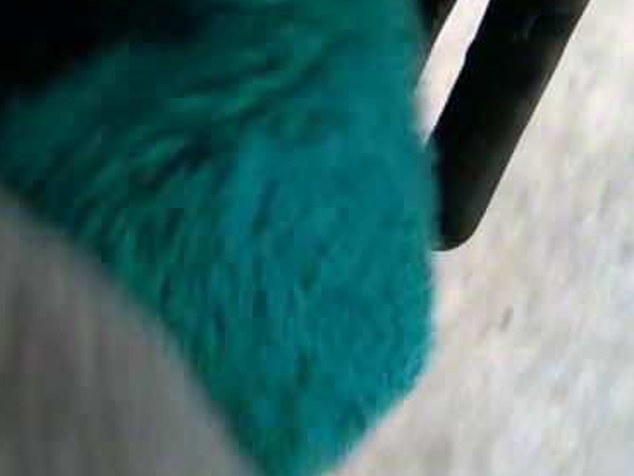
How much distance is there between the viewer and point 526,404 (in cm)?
50.6

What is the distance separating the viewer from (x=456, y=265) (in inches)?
20.08

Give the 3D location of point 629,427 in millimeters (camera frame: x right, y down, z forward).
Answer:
(223, 136, 518)

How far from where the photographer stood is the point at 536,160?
20.98 inches

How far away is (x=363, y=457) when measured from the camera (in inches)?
18.67

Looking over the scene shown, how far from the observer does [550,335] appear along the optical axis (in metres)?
0.52

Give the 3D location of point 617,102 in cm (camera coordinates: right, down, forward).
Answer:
(23.5, -10.7, 56.3)

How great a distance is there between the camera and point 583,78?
547mm

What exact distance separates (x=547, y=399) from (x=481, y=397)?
0.160ft

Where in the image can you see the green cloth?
(239, 167)

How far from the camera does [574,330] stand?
1.718 ft

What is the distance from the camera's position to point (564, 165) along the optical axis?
0.54m
